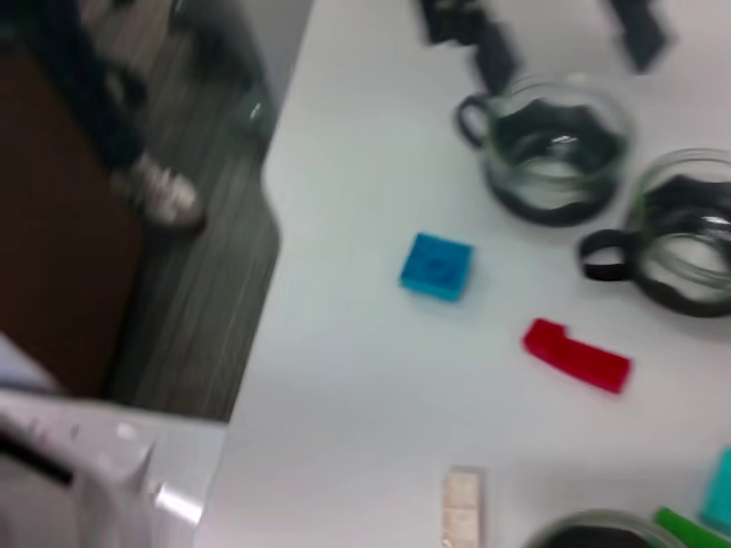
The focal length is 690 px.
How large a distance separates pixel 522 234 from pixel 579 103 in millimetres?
77

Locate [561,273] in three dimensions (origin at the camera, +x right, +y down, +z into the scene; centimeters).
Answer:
(10.0, -0.1, 36.7)

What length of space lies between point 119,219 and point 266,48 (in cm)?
44.2

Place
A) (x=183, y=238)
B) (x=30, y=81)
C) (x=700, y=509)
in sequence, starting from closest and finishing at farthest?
(x=700, y=509)
(x=30, y=81)
(x=183, y=238)

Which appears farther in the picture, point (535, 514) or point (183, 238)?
point (183, 238)

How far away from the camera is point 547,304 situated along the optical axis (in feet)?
1.176

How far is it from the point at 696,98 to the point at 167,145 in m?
1.118

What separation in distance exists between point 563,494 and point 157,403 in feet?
2.909

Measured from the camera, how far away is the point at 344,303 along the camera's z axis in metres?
0.370

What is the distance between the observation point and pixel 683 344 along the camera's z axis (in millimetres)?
341

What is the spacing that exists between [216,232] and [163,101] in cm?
35.8

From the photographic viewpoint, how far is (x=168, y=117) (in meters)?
1.392

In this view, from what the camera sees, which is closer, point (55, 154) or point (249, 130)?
point (55, 154)

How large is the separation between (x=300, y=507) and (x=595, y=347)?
0.160 metres

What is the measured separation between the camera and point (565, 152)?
381 millimetres

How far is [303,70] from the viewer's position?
0.461m

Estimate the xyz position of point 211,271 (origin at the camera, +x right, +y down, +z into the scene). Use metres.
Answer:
(-0.278, -0.008, 1.199)

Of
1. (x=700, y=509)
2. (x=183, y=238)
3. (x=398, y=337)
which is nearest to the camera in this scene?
(x=700, y=509)

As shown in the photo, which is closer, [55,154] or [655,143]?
[655,143]

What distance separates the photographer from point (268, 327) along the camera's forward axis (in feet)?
1.207

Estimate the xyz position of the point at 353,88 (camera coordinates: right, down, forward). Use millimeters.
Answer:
(-12, -121, 449)

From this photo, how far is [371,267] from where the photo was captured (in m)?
0.379

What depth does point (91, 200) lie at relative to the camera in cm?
105.3
